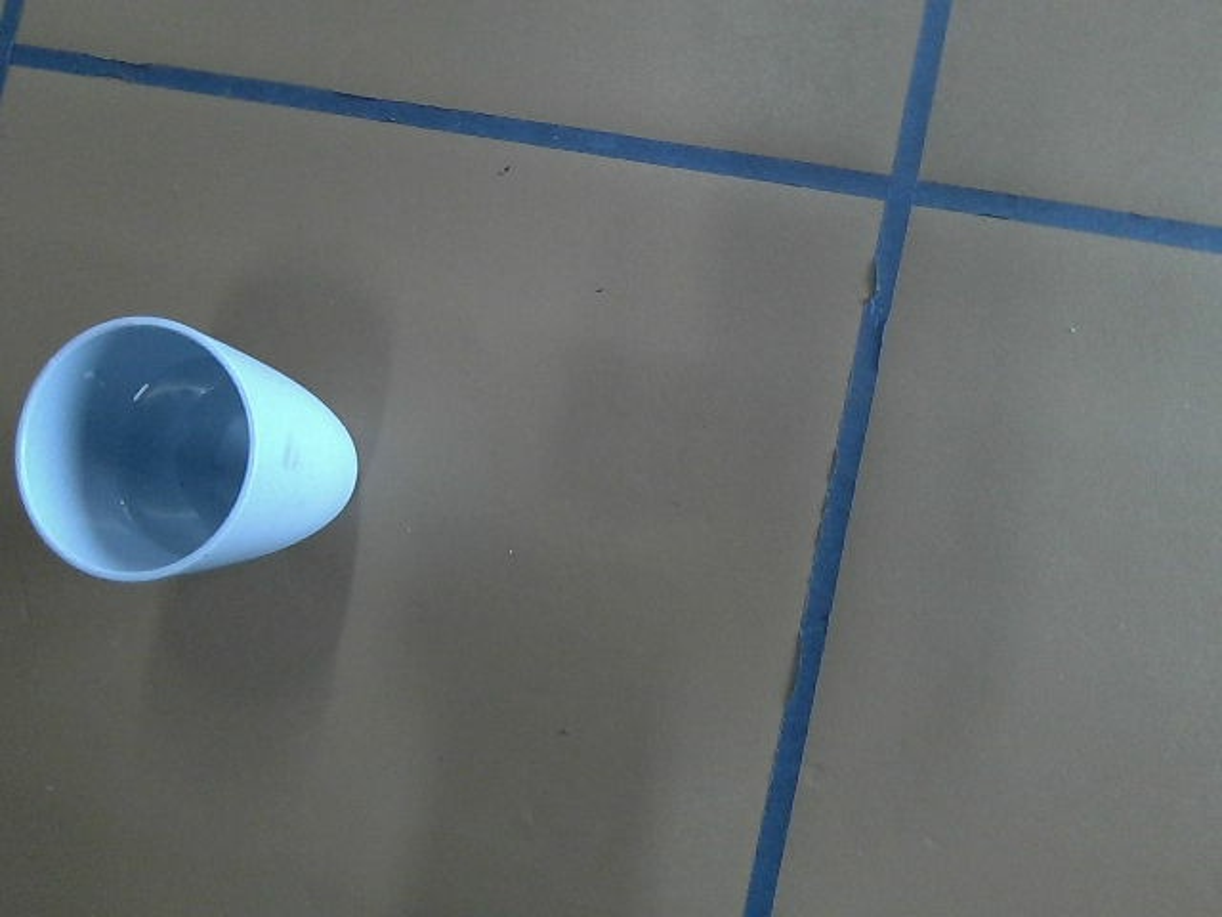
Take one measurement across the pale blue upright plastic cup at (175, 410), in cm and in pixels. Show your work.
Actual span ≈ 7.7 cm
Endpoints: (157, 319), (207, 570)
Span in the image = √((207 - 157)² + (570 - 319)²) = 256 px
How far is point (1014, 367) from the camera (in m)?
0.34
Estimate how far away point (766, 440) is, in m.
0.34
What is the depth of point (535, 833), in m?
0.34
